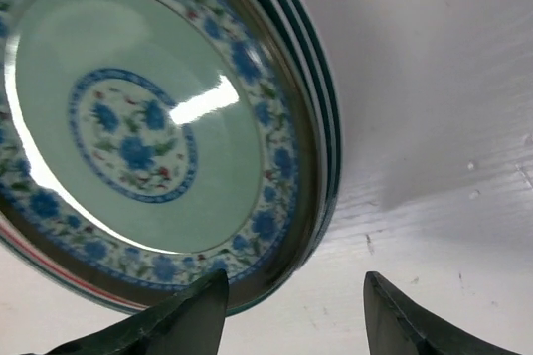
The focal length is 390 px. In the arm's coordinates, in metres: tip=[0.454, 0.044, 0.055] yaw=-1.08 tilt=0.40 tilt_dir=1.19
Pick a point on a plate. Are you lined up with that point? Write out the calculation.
Plate: pixel (157, 173)
Going straight down, the gripper lands at: (304, 258)
Error right in the image ≈ -0.064 m
Error up in the image ≈ 0.029 m
Image right, in the arm's axes = (cos(yaw), sin(yaw)) = (cos(-1.08), sin(-1.08)) = (0.471, -0.882)
Image up, in the arm's axes = (-sin(yaw), cos(yaw)) = (0.882, 0.471)
Move = error right × image right + error up × image up = -0.064 × (0.471, -0.882) + 0.029 × (0.882, 0.471) = (-0.005, 0.070) m
Goal = tip + move = (0.454, 0.044) + (-0.005, 0.070) = (0.449, 0.114) m
Distance to move = √((-0.005)² + 0.070²) = 0.070 m
Lined up (within 0.02 m)? 0.070 ≥ 0.02, so no
